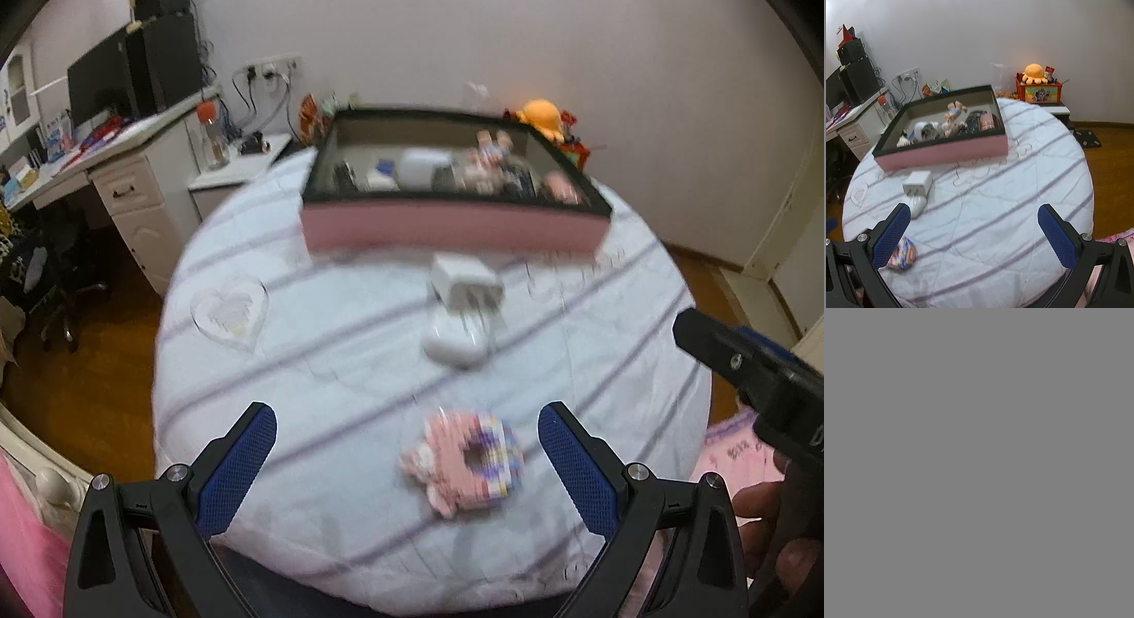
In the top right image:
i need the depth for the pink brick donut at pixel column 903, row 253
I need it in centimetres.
15.2 centimetres
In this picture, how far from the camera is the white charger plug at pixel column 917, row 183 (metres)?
0.224 metres
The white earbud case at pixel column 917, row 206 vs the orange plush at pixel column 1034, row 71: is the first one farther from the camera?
No
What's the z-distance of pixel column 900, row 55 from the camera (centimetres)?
97.5 centimetres
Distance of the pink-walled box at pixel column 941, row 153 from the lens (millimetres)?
278 millimetres
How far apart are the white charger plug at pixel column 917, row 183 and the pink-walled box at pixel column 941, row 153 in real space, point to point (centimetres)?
7.5 centimetres
